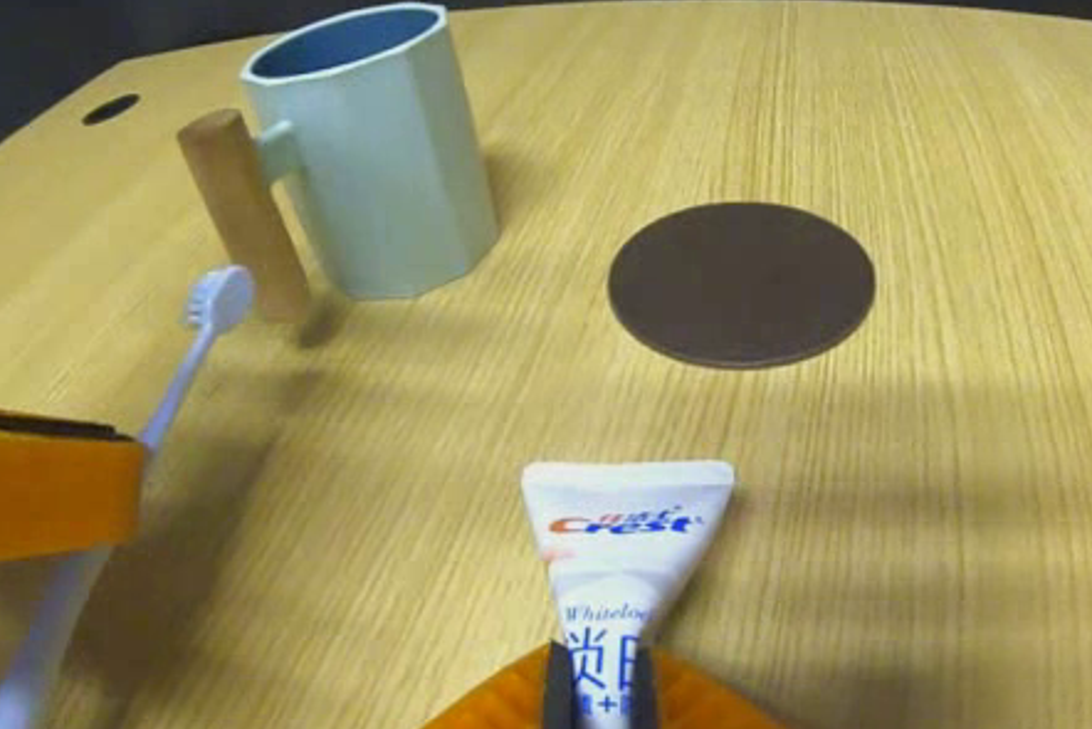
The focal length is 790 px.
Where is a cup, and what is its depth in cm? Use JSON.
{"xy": [369, 144], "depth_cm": 24.7}
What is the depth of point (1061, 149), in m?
0.322
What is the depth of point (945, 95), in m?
0.375
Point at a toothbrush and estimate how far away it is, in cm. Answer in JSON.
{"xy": [25, 705], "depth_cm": 12.3}
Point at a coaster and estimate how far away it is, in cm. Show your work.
Location: (739, 285)
Endpoints: (609, 286), (875, 286)
Size in the image = 875 - 609 = 266 px
Real size ~ 9.5 cm
Depth = focal length * real size / size in the image = 790 * 9.5 / 266 = 28.2 cm
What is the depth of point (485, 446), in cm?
23.5
